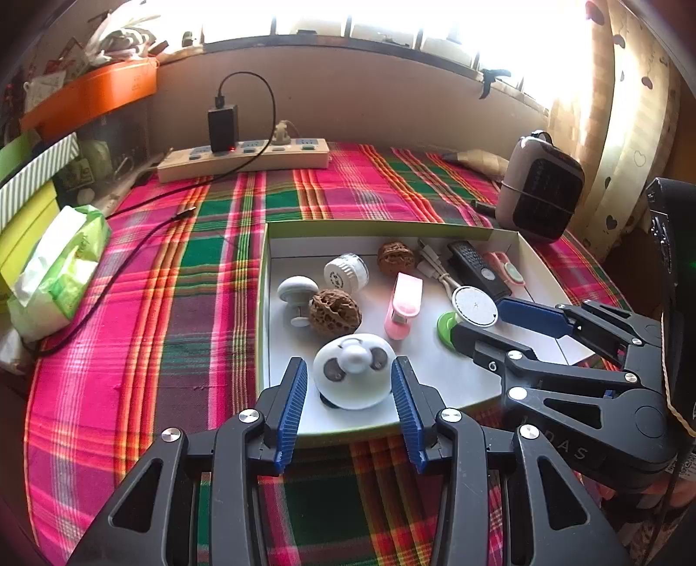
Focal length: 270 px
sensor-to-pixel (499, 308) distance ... 17 cm
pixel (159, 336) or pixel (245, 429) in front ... pixel (245, 429)
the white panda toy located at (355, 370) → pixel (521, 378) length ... 8 cm
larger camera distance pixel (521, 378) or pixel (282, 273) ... pixel (282, 273)
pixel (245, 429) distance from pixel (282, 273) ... 14 cm
